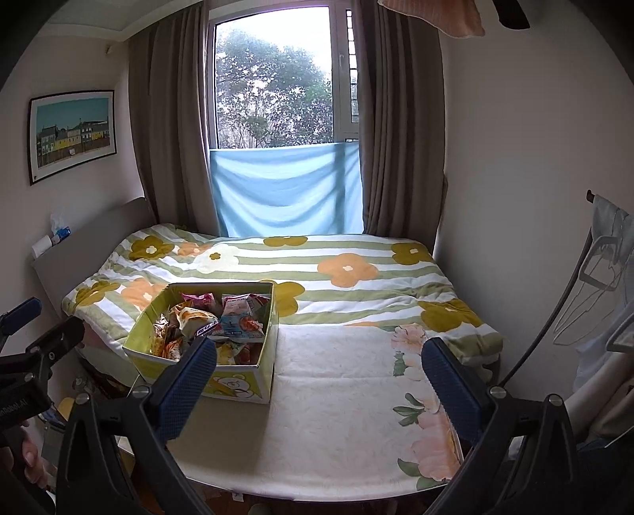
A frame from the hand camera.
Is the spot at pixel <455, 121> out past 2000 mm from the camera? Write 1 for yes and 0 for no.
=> 0
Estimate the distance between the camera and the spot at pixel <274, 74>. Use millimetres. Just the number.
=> 1321
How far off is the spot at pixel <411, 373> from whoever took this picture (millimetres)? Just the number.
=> 459
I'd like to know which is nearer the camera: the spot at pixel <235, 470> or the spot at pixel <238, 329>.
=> spot at pixel <235, 470>
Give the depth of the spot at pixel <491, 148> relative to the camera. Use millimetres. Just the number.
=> 775
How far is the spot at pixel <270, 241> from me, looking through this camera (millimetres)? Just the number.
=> 1421
